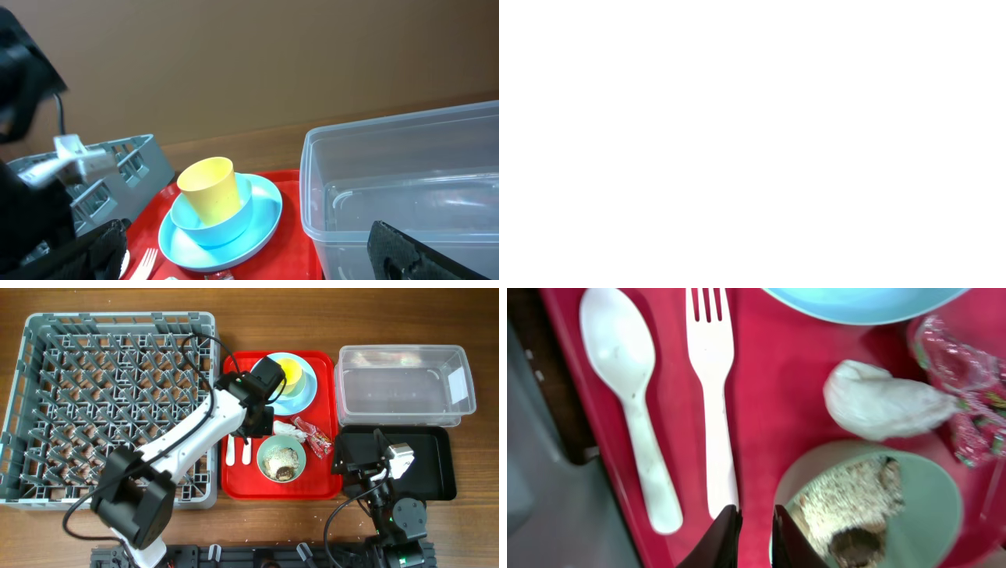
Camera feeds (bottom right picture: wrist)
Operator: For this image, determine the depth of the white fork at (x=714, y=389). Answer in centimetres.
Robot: 15.2 centimetres.
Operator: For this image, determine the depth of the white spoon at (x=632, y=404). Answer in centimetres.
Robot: 14.1 centimetres.
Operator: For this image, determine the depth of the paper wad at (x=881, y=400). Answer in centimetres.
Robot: 13.2 centimetres.
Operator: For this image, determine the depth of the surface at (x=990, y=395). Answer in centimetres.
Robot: 16.5 centimetres.
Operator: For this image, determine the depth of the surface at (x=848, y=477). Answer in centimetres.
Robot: 17.7 centimetres.
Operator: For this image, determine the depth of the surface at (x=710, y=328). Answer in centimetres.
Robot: 14.0 centimetres.
